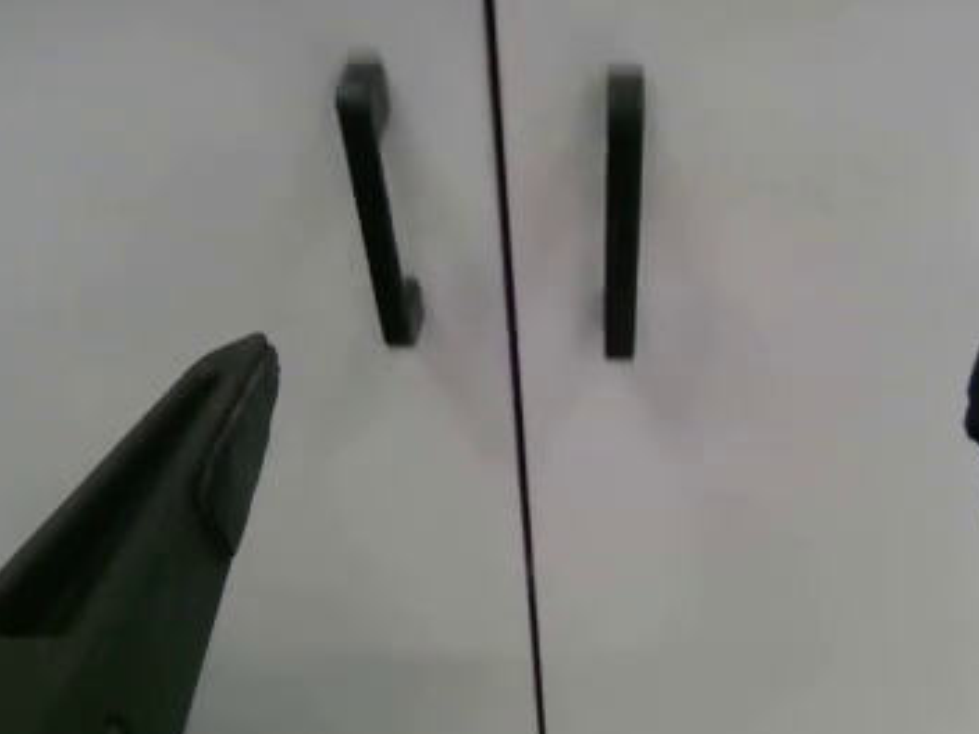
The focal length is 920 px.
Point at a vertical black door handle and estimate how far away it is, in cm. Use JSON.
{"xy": [362, 90], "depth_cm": 26.3}
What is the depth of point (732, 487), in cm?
38.1
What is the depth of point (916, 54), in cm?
25.7
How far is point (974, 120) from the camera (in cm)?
27.0
